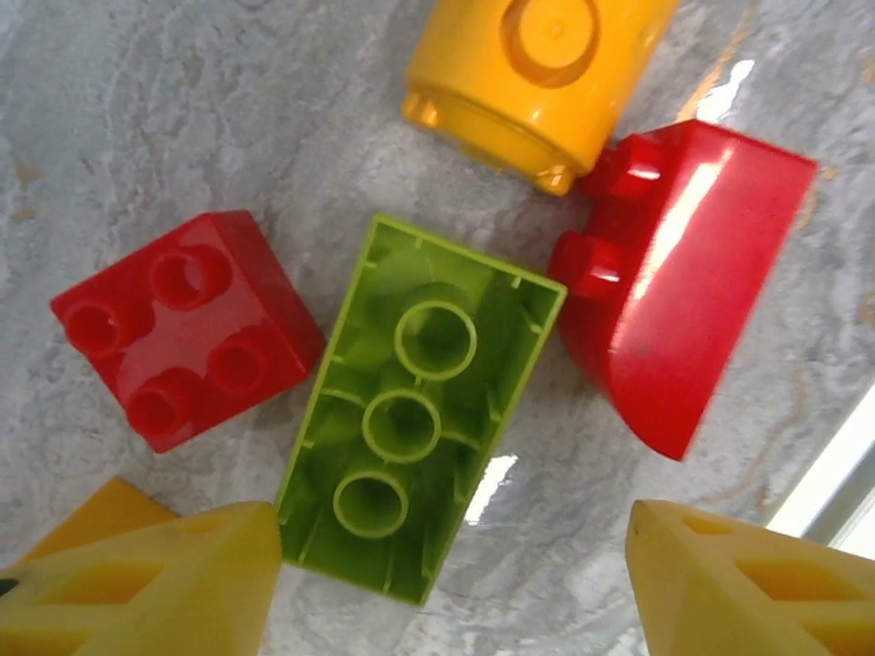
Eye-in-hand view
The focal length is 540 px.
Input: What is the lateral distance, with direction, from the gripper tips to the lime green brick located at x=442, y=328, in mm?
Output: Left by 2 mm
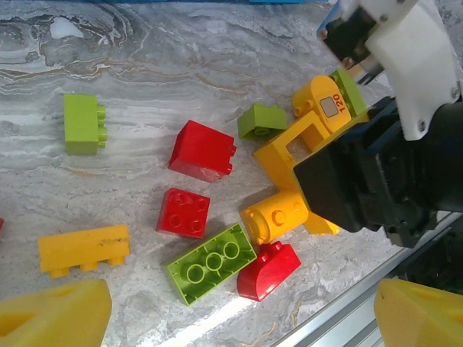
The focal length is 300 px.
Input: What is the lateral distance, with direction, from the gripper tips to the green brick located at x=199, y=271, in mm?
Output: Left by 30 mm
